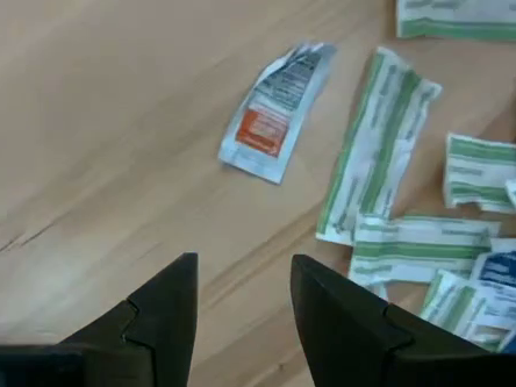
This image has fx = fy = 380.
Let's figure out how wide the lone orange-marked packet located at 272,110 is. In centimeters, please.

2.7 cm

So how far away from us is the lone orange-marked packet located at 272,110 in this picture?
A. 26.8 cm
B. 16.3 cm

B

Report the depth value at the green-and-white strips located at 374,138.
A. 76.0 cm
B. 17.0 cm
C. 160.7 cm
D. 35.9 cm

B

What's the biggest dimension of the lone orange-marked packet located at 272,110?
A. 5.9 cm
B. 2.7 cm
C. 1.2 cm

A

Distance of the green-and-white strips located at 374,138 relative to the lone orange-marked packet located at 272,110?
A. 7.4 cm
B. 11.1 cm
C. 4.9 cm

C

